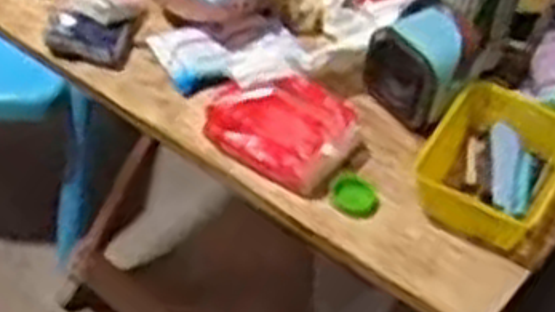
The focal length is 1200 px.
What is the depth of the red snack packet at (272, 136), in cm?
108.2
